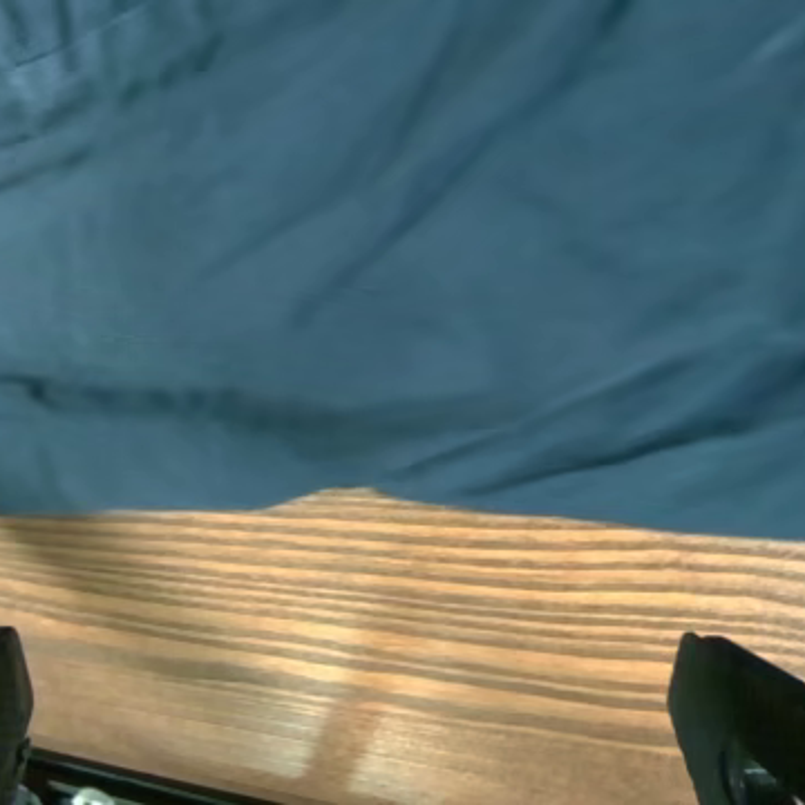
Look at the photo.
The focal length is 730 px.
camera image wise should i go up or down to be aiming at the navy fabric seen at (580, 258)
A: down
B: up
B
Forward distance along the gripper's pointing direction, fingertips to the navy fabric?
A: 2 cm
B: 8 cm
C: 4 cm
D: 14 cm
D
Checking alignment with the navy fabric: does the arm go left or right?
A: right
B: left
A
